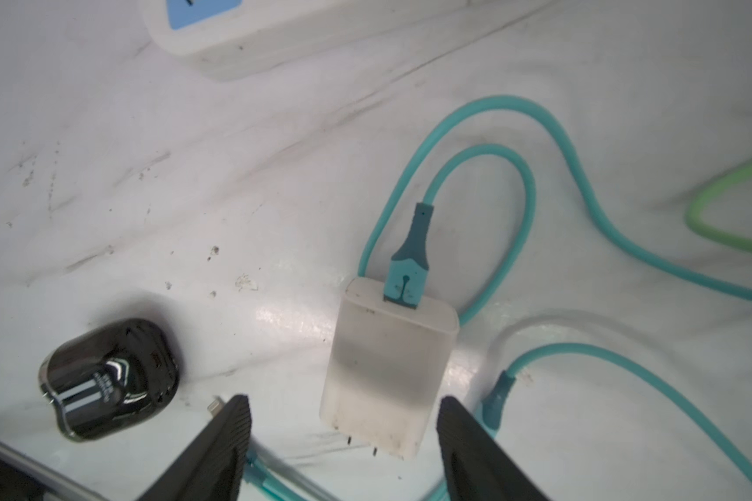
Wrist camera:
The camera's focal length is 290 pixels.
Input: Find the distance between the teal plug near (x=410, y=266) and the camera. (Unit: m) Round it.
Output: Estimated at 0.11 m.
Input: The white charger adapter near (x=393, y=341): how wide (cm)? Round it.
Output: I'd say 4 cm.
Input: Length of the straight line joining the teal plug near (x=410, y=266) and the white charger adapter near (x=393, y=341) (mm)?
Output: My estimate is 26 mm.
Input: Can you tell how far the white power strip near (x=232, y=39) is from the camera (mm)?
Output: Looks like 115 mm.
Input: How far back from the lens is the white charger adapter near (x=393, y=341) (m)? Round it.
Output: About 0.10 m from the camera.
